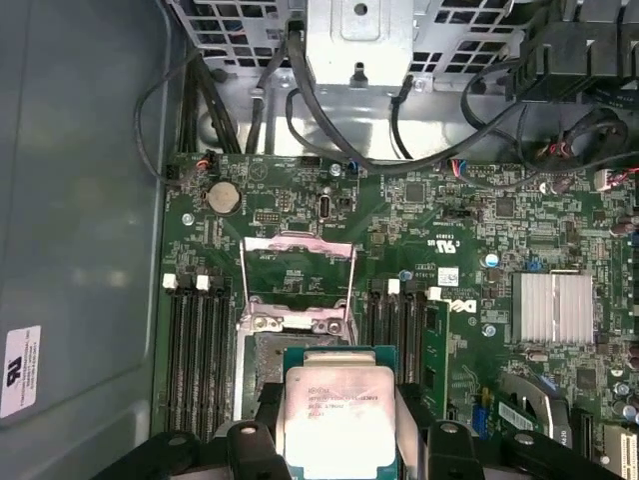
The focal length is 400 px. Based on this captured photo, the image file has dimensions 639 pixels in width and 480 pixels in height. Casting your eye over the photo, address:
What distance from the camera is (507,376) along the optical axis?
21.7 cm

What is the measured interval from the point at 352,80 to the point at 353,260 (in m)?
0.11

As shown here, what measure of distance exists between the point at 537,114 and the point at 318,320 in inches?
7.73

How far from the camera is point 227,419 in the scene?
0.810 feet

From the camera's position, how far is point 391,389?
0.507 feet

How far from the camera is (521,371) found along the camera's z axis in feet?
0.81

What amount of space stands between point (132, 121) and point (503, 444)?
22.4cm

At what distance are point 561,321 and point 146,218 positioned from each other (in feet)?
0.85

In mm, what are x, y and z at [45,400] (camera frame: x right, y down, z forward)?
(-109, 62, 157)

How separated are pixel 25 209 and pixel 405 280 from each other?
0.614 feet

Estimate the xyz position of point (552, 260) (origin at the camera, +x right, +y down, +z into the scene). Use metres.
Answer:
(0.150, 0.010, 0.250)

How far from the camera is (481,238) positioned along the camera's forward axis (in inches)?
9.94

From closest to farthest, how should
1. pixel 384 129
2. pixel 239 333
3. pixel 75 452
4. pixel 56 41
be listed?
pixel 56 41
pixel 75 452
pixel 239 333
pixel 384 129

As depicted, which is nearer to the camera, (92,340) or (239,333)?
(92,340)

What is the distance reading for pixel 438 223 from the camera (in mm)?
254

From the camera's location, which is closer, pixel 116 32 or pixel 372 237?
pixel 116 32

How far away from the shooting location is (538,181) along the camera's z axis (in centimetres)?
25.4

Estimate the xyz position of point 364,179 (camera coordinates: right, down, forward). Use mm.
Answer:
(31, -42, 257)

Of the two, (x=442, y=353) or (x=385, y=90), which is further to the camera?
(x=442, y=353)

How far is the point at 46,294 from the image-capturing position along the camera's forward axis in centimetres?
15.5

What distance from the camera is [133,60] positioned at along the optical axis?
216 millimetres

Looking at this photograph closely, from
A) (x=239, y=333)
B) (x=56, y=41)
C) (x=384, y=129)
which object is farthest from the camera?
(x=384, y=129)

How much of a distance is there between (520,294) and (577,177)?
8.7 centimetres
